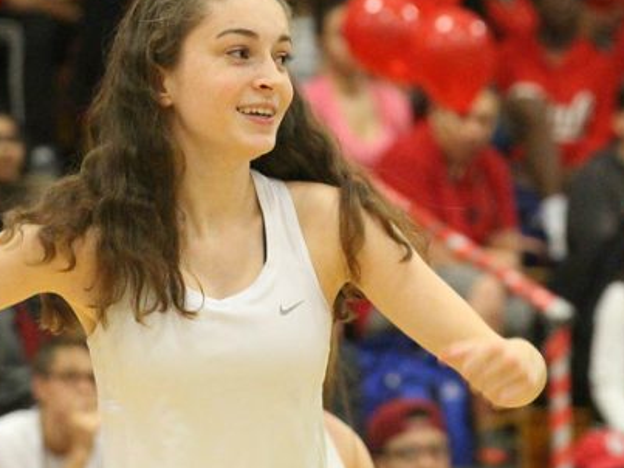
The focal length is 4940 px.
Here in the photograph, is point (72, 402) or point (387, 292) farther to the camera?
point (72, 402)

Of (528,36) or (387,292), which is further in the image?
(528,36)

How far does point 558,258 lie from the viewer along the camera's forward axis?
1893 centimetres

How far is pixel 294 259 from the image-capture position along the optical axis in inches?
269

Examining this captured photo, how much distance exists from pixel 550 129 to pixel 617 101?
0.31 m

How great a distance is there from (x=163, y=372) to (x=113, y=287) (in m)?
0.15

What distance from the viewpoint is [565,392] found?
15892 millimetres

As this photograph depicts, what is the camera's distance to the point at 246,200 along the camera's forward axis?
22.8 feet

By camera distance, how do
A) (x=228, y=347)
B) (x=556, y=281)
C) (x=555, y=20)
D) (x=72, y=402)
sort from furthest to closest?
(x=555, y=20) > (x=556, y=281) > (x=72, y=402) > (x=228, y=347)

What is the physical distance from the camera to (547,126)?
19.8 metres

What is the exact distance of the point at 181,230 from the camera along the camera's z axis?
6.84 m

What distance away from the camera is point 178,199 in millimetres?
6885

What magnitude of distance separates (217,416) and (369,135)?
12.1 metres

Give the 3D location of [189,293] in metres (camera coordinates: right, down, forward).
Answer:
(-0.17, 0.08, 6.70)

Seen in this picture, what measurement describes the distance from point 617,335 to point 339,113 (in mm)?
2464

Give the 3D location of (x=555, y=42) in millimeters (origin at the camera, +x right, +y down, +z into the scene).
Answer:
(1029, -809, 20945)

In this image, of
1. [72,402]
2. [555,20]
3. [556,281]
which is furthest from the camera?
[555,20]

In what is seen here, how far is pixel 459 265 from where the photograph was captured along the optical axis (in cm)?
1720

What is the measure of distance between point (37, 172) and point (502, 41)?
3.55 meters

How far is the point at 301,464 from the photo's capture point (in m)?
6.76

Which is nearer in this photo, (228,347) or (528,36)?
(228,347)

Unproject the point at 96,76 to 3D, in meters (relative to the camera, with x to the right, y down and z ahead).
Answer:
(-0.85, -0.62, 19.43)

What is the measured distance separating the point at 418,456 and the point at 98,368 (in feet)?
23.7
